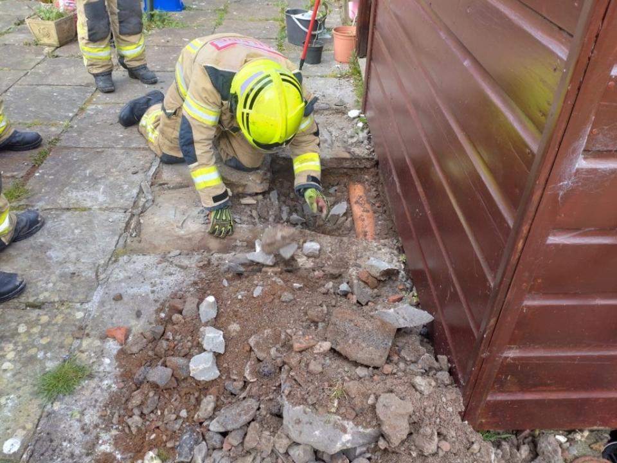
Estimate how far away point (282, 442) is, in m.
2.07
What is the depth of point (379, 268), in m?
2.97
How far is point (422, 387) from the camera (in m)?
2.13
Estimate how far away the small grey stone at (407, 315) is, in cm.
246.5
